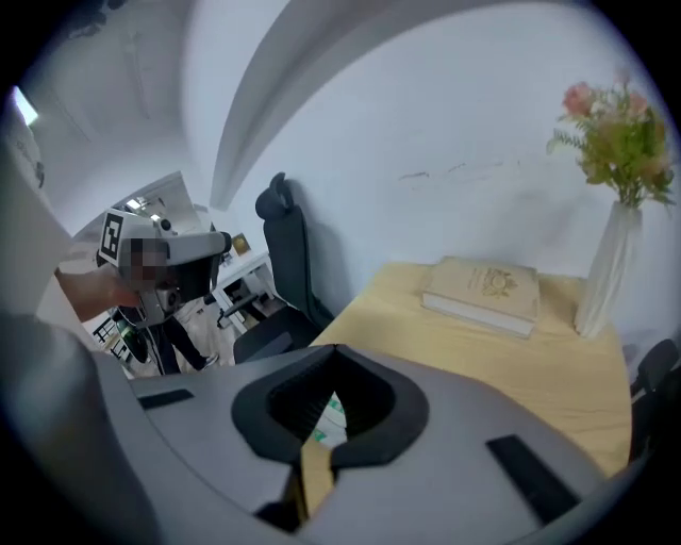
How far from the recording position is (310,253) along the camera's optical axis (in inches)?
34.49

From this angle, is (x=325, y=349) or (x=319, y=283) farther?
(x=319, y=283)

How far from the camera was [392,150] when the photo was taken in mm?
347

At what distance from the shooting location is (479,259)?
1.093ft

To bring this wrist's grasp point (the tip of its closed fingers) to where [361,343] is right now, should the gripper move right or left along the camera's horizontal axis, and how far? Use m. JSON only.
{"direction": "right", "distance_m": 0.050}

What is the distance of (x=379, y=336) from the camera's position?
30.9cm

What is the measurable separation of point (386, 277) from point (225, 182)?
158.2cm

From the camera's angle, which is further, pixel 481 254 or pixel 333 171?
pixel 333 171

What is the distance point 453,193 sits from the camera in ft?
1.017

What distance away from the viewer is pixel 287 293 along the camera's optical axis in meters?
0.812

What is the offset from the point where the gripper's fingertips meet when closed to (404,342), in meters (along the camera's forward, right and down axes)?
(0.170, 0.129, 0.087)

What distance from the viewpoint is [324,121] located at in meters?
0.403

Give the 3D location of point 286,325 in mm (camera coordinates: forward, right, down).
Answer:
(865, -306, 325)

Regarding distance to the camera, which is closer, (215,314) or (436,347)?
(436,347)

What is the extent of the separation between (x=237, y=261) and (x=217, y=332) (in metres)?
1.285

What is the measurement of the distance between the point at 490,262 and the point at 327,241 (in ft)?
1.960

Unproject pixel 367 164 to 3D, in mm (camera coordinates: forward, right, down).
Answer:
(411, 78, -297)

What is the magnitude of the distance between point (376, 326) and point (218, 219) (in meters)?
2.468

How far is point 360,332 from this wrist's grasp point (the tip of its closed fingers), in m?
0.250

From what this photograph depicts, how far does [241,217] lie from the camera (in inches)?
55.13

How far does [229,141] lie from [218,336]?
2.232m

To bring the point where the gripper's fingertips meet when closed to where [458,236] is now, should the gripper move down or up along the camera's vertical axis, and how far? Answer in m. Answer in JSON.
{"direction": "up", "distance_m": 0.133}

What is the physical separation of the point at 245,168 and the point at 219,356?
1.894 metres

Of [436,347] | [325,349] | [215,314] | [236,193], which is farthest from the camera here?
[215,314]

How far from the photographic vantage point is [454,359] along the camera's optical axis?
0.210 meters

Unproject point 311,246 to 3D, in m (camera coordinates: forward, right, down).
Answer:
(0.831, -0.153, -0.115)

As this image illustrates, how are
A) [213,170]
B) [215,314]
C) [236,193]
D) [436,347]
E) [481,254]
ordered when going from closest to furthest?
[436,347] < [481,254] < [213,170] < [236,193] < [215,314]
